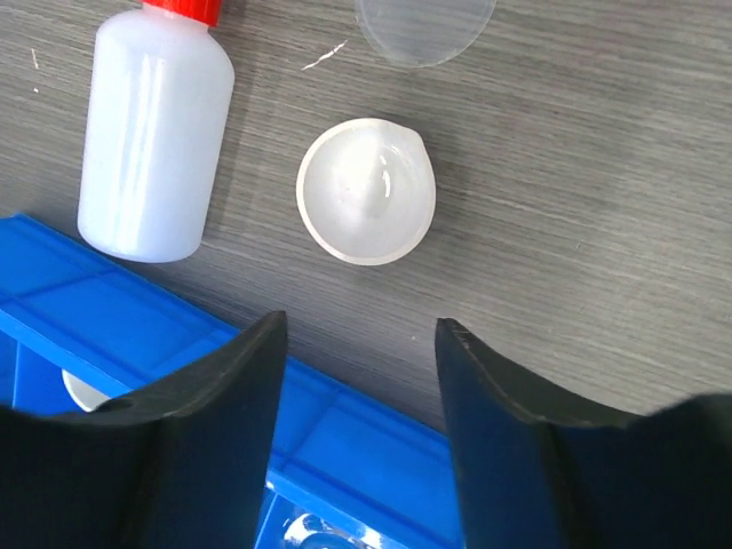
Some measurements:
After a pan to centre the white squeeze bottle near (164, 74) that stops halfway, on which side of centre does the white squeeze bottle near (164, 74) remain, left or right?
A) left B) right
A) left

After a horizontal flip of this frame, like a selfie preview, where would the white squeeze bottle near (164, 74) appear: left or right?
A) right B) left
A) right

